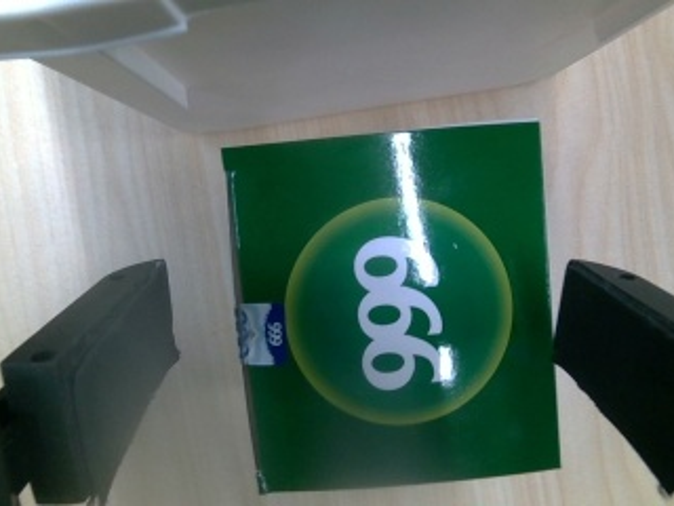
Question: Please tell me whether the point at x=295, y=36 or the point at x=247, y=471 is farther from the camera.
Answer: The point at x=247, y=471

Question: Does the gap between the lens and the glossy green square carton seen at x=394, y=306 exceed 23 centimetres?
Answer: No

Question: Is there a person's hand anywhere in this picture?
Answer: No, there isn't.

Question: which one closer to camera, the point at x=651, y=138 or the point at x=304, y=420?
Answer: The point at x=304, y=420

Question: Report the depth value at the point at x=220, y=117.
Answer: 15.1 centimetres

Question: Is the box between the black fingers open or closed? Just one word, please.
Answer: Closed

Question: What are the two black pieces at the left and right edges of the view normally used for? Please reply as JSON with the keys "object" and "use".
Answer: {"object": "gripper fingers", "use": "grasping and holding objects"}

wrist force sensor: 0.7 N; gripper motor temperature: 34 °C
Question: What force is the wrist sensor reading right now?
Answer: 0.7 N

